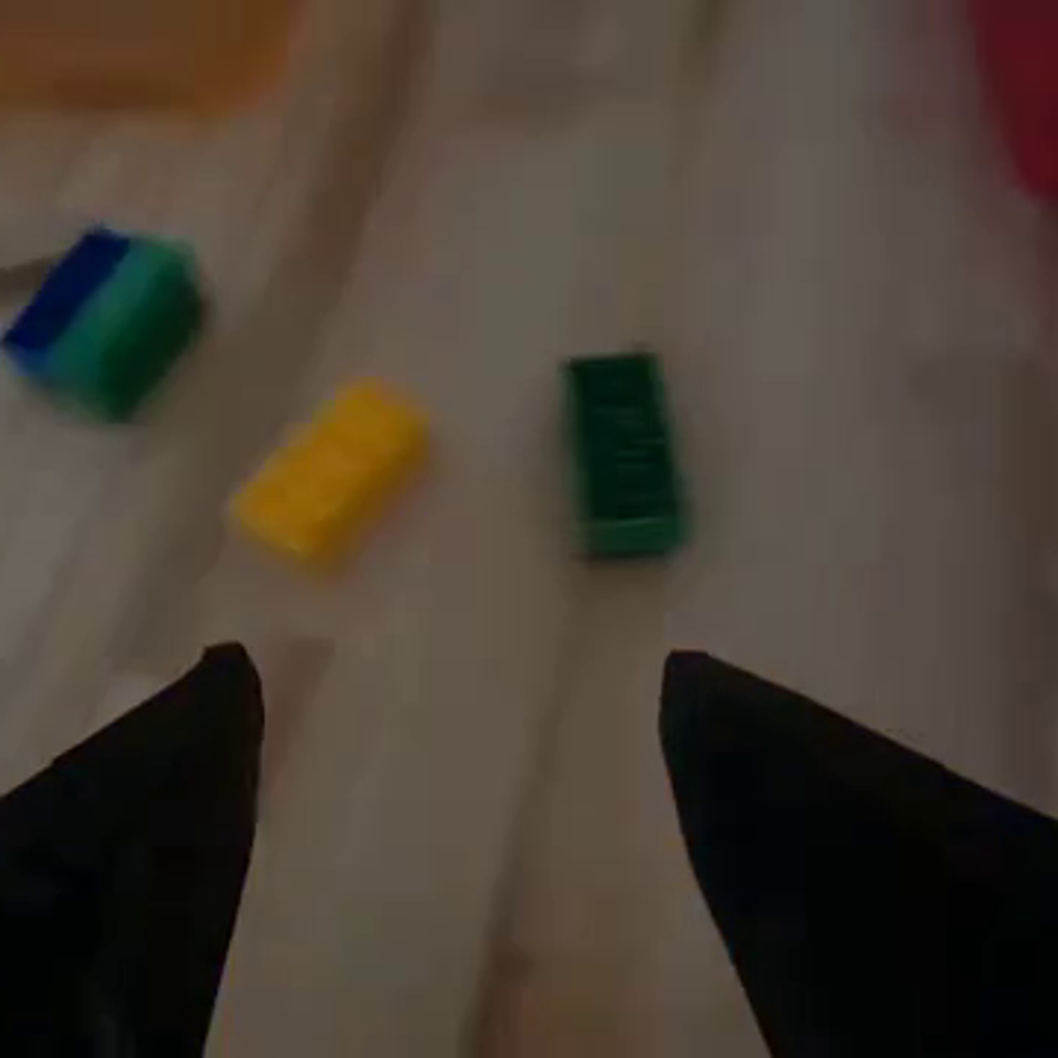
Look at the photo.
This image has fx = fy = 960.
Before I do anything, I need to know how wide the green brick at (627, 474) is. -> My estimate is 3cm.
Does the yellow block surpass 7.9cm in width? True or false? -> False.
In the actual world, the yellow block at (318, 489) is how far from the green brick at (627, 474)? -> Just about 10cm.
